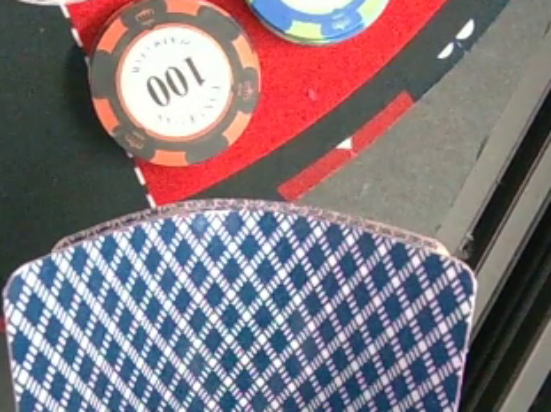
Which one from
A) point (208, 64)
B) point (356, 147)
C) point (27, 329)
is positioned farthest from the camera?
point (356, 147)

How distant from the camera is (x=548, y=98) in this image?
0.204 m

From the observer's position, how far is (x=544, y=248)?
0.210 meters

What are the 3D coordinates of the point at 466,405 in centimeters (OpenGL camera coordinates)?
(5.8, -6.0, -21.1)

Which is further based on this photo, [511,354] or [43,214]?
[511,354]

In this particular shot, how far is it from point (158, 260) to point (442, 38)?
5.64 inches

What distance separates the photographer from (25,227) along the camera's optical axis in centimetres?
17.2

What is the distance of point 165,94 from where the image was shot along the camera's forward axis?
0.164 m

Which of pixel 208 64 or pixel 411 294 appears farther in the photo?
pixel 208 64

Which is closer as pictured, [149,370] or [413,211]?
[149,370]

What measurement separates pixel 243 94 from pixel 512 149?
0.084 m

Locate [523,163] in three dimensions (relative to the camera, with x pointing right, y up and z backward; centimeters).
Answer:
(7.2, 1.2, -20.5)

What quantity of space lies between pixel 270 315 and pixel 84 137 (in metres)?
0.112

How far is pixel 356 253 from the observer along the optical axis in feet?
0.249

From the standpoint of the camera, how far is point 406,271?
7.6 centimetres

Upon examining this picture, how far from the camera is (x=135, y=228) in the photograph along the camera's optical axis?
0.236 ft

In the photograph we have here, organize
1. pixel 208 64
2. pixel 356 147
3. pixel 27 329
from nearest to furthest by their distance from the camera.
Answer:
pixel 27 329, pixel 208 64, pixel 356 147

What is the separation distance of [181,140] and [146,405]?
9.8 cm

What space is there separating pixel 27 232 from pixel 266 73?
0.074m

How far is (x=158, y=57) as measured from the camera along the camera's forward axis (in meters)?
0.163

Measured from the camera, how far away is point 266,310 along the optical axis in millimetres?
76

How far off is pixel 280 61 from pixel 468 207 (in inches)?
2.71

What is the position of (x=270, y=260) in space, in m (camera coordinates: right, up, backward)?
(-0.001, -0.006, -0.075)
